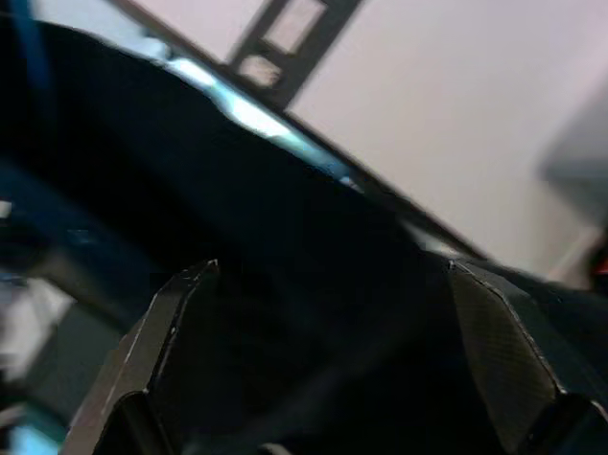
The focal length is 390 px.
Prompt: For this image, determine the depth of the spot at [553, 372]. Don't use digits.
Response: seven centimetres

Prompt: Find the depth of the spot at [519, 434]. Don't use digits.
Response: nine centimetres

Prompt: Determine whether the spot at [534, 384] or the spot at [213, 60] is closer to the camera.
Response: the spot at [534, 384]

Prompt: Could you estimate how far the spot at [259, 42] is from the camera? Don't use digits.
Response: one hundred centimetres

